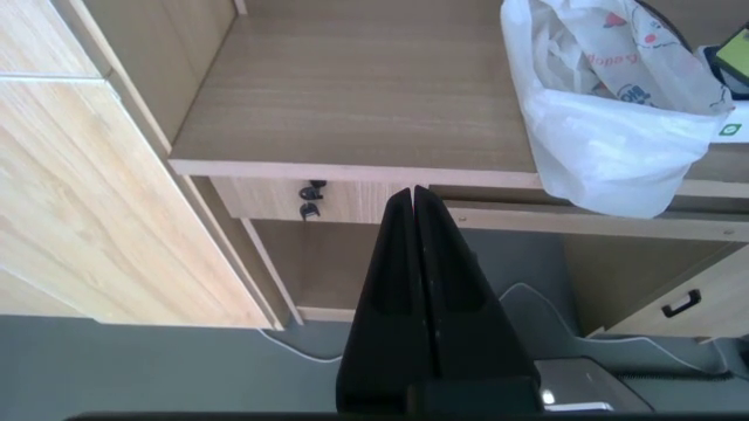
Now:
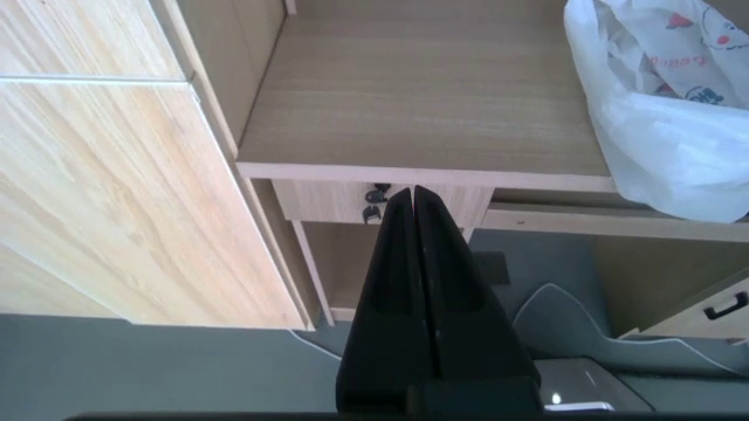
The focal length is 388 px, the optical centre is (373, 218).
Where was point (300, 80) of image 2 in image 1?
[242, 78]
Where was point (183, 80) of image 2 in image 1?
[99, 77]
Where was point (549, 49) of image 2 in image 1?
[493, 48]
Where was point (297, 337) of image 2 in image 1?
[267, 337]
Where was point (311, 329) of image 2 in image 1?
[280, 328]
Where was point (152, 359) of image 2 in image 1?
[121, 358]
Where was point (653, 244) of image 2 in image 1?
[616, 243]
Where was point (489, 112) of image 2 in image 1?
[425, 110]
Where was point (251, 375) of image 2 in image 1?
[218, 375]
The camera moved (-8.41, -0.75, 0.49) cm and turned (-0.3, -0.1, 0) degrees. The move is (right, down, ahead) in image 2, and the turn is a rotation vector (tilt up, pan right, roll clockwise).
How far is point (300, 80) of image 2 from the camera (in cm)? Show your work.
In image 1: (242, 78)
Lens distortion: small
Without the rotation = (242, 78) rotated by (0.3, 0.1, 0) degrees = (243, 76)
Disparity in x = 243 - 300 = -57 px
Pixels from centre = 243 - 373 = -130 px
Depth = (focal length × move right - pixels from centre × move ahead) / disparity = (388 × (-8.41) - (-130) × 0.49) / (-57) = (-3263.08 - (-63.7)) / (-57) = -3199.38 / (-57) = 56.1 cm
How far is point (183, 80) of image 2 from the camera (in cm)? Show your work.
In image 1: (99, 77)
Lens distortion: small
Without the rotation = (99, 77) rotated by (0.3, 0.1, 0) degrees = (99, 75)
Disparity in x = 99 - 183 = -84 px
Pixels from centre = 99 - 373 = -274 px
Depth = (focal length × move right - pixels from centre × move ahead) / disparity = (388 × (-8.41) - (-274) × 0.49) / (-84) = (-3263.08 - (-134.26)) / (-84) = -3128.82 / (-84) = 37.2 cm
